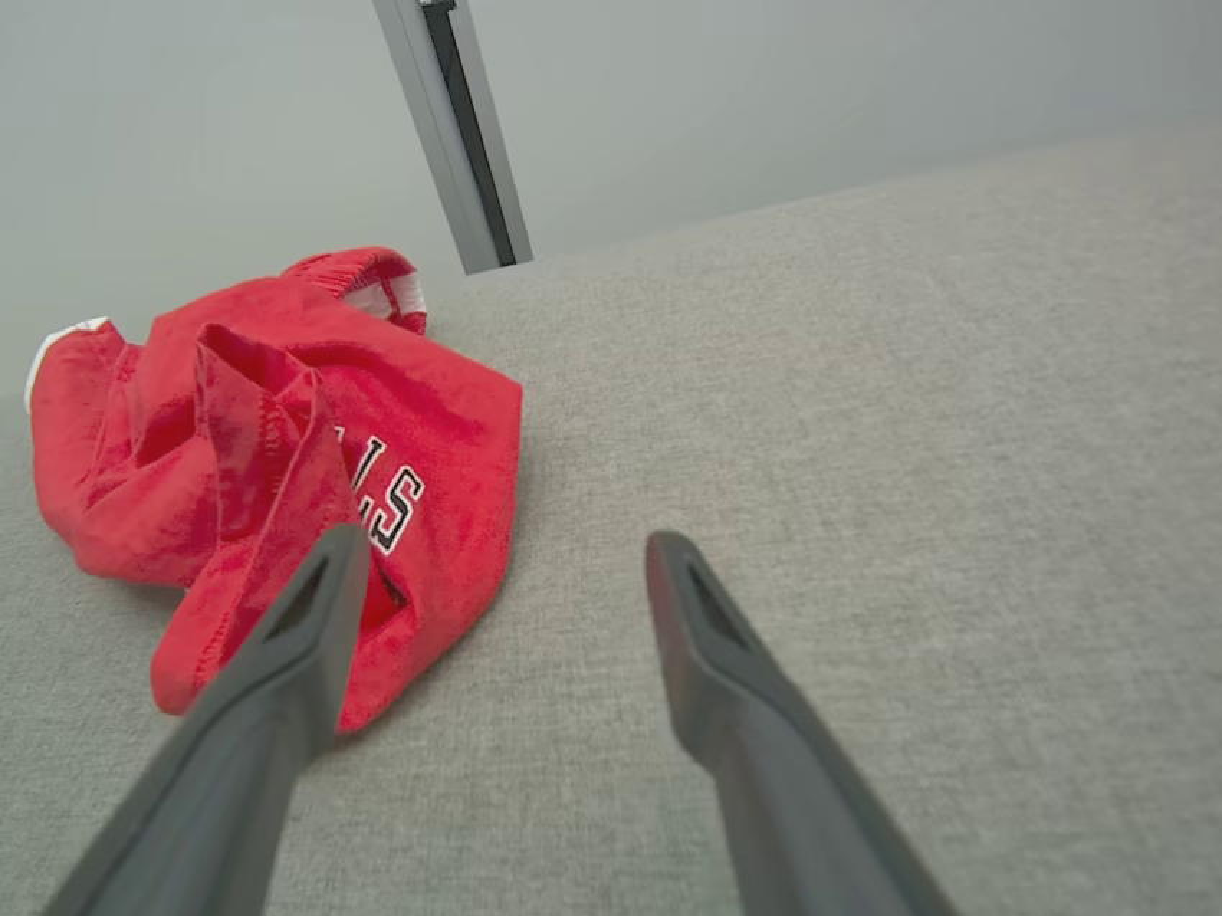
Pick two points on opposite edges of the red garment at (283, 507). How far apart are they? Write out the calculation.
Real size ≈ 13.3 cm
Edge pixels: (81, 567), (517, 439)
Size in the image = √((517 - 81)² + (567 - 439)²) = 454 px
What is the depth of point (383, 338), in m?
0.20
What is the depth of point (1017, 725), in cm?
13.4
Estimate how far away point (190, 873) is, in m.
0.06
